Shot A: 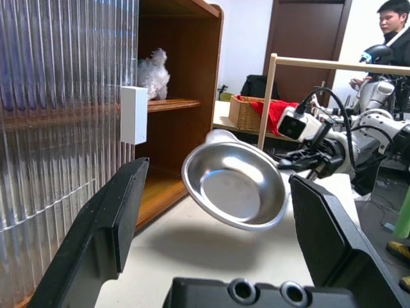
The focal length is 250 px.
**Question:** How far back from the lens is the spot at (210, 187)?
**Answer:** around 0.337 m

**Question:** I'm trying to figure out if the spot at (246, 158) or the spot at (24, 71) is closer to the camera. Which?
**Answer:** the spot at (24, 71)

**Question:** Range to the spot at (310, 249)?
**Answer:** around 0.088 m

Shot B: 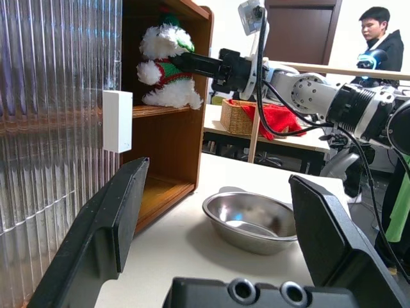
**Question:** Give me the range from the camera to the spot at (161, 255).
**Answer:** around 0.323 m

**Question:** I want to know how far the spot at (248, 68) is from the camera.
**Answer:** around 0.357 m

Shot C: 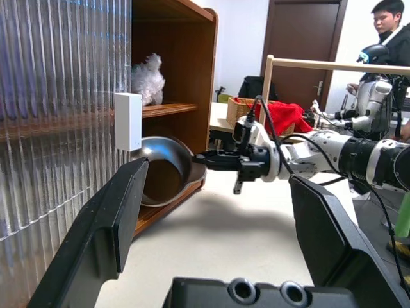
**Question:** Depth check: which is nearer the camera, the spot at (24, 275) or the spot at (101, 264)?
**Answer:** the spot at (101, 264)

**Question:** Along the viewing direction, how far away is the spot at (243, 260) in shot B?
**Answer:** around 0.327 m

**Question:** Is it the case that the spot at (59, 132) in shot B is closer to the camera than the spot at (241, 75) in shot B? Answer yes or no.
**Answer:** yes

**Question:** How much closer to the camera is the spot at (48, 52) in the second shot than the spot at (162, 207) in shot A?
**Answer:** 0.204 m

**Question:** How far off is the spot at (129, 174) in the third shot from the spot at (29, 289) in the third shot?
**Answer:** around 0.202 m

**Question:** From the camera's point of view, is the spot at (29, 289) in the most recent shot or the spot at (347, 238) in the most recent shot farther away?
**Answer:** the spot at (29, 289) in the most recent shot

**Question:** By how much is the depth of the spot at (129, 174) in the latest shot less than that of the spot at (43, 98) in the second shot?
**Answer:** 0.105 m

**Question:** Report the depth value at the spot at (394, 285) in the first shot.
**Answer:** around 0.061 m

